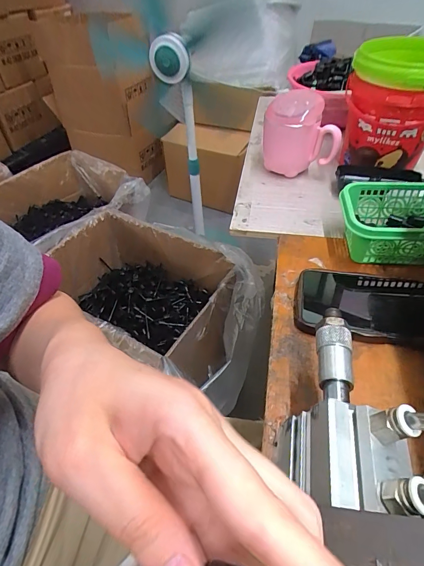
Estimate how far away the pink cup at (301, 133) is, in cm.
50.1
